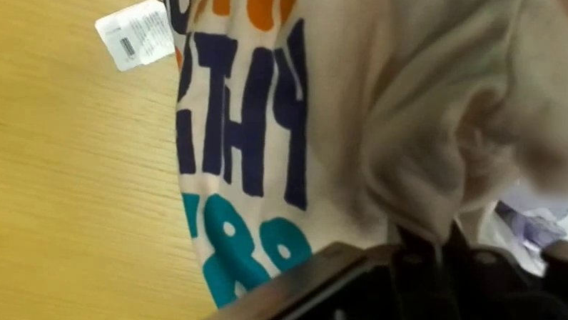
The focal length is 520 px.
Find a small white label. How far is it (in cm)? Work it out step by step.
Position in the image: (135, 30)
Endpoints: (126, 8), (148, 63)
Size in pixels = √((148 - 126)² + (63 - 8)²) = 59 px
Real size ≈ 3.4 cm
Depth = focal length × real size / size in pixels = 520 × 3.4 / 59 = 30.0 cm
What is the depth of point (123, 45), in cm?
31.8
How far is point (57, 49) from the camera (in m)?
0.316
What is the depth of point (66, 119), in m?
0.334
